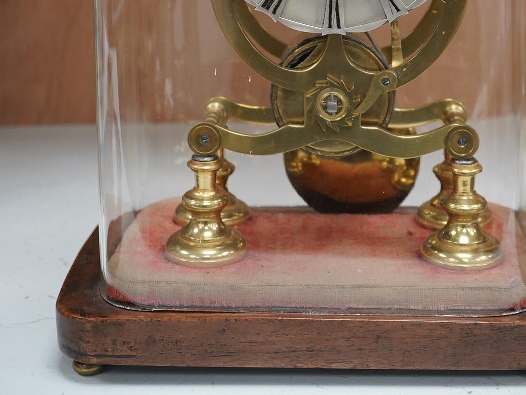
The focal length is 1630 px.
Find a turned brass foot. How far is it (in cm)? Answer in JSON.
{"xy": [462, 211], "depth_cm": 86.6}
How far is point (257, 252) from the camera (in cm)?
87.5
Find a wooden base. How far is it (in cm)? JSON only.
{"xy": [313, 334], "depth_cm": 81.8}
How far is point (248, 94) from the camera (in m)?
0.914
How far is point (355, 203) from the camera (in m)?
0.929
